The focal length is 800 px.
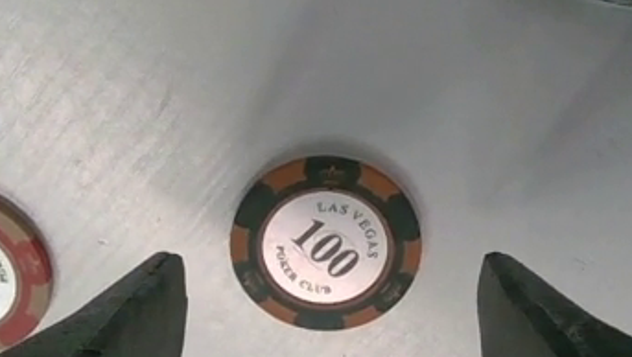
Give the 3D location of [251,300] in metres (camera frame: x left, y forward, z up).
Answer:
(0.014, 0.175, -0.027)

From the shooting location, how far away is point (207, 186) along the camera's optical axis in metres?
0.165

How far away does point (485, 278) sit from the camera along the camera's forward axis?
140 mm

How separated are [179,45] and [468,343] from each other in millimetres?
90

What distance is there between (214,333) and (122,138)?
4.9 cm

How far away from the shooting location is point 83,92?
158 mm

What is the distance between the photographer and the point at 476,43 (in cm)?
15.1

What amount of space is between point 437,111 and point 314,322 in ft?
0.179

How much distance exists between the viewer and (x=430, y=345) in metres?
0.178

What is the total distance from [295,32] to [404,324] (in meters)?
0.069

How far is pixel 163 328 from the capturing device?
0.129 m

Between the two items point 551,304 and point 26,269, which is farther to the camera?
point 26,269

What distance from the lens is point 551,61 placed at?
0.497ft

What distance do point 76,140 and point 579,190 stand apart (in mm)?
103

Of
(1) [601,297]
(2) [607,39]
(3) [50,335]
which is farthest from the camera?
(1) [601,297]

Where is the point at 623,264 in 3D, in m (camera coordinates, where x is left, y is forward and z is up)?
(-0.066, 0.168, -0.018)

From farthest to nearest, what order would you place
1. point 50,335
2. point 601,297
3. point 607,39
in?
1. point 601,297
2. point 607,39
3. point 50,335

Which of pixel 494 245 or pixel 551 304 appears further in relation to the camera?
pixel 494 245

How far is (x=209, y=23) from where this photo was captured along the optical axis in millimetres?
152

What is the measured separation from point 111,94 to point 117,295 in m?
0.053

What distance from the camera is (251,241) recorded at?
6.62 inches

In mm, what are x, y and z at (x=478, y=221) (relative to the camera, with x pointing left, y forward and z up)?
(-34, 165, -9)

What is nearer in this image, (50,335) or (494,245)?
(50,335)
